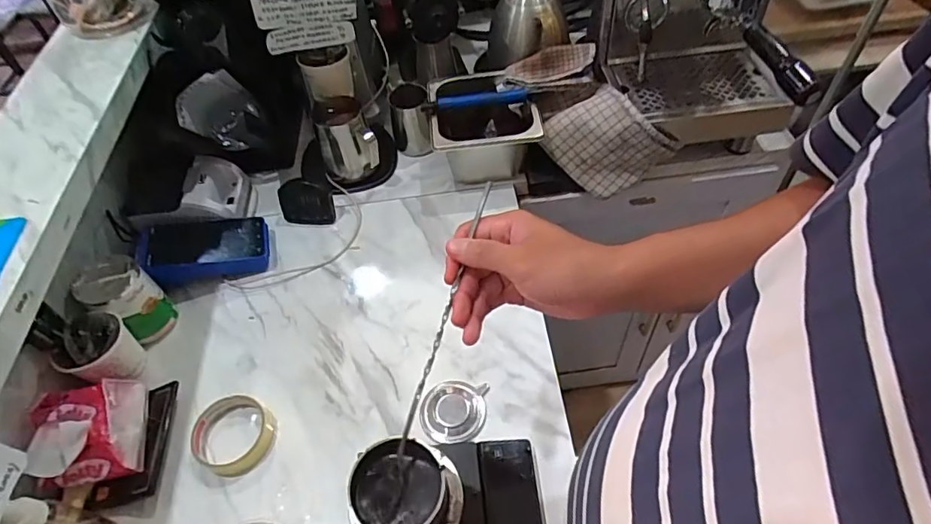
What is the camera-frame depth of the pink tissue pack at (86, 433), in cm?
56.5
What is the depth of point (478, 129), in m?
0.770
